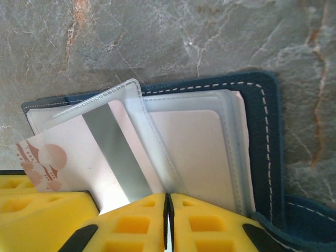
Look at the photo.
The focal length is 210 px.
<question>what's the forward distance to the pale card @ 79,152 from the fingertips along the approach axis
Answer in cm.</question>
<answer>1.3 centimeters along the approach axis.</answer>
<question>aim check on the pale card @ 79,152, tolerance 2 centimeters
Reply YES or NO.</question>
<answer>NO</answer>
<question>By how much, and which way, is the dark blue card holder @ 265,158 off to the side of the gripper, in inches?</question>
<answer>My estimate is 1.2 inches to the right.</answer>
